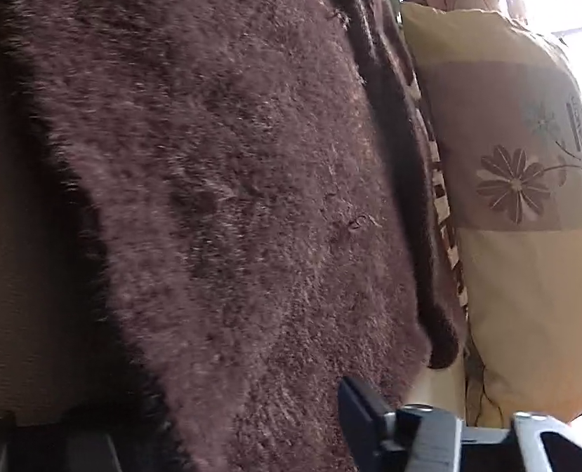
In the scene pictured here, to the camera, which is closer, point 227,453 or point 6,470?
point 6,470

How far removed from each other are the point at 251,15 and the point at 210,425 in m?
0.17

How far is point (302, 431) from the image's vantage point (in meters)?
0.19

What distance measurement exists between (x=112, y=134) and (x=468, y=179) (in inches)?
24.01

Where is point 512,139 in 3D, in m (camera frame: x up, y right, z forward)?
(0.131, 0.295, 0.657)

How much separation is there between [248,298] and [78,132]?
3.01 inches

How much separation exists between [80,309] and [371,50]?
1.149 ft

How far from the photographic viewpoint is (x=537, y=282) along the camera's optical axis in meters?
0.65

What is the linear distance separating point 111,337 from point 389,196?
0.28 metres

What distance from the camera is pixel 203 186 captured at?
0.16 metres

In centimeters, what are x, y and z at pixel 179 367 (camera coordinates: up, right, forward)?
(-3.3, -2.8, 12.9)

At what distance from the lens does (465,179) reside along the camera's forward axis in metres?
0.67

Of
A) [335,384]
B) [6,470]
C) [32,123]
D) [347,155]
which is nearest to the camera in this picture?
[6,470]

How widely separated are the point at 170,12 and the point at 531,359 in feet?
2.13

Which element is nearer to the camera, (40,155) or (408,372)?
(40,155)

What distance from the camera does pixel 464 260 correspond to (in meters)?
0.67

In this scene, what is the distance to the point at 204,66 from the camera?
6.71 inches

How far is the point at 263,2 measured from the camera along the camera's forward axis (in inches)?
9.16

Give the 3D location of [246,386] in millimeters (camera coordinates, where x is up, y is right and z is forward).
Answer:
(-46, -13, 156)

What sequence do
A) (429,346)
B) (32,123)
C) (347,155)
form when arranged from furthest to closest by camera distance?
(429,346) → (347,155) → (32,123)

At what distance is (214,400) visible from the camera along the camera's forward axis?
0.454 feet

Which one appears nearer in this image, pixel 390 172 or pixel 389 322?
pixel 389 322

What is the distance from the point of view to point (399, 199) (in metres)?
0.39
